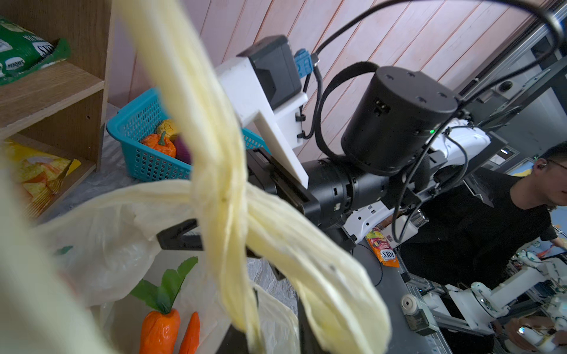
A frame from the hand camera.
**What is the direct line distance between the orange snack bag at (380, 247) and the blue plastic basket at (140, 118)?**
approx 82.8 cm

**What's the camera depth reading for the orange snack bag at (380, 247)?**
That's 74.4 cm.

